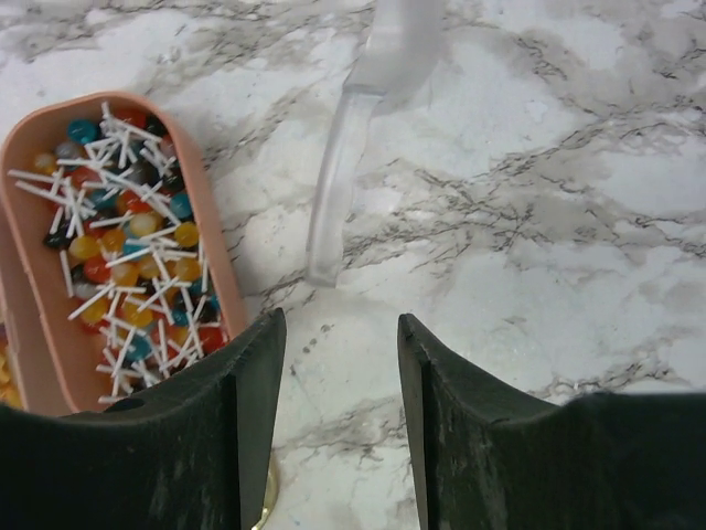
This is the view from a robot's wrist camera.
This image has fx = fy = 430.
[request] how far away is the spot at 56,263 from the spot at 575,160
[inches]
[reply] 12.9in
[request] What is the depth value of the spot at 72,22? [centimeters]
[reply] 26.9cm
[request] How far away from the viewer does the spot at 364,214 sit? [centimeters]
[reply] 27.8cm
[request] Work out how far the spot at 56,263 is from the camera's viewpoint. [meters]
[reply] 0.255m
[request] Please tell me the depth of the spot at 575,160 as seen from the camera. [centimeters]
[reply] 27.6cm
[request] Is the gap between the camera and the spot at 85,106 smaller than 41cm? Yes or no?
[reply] yes
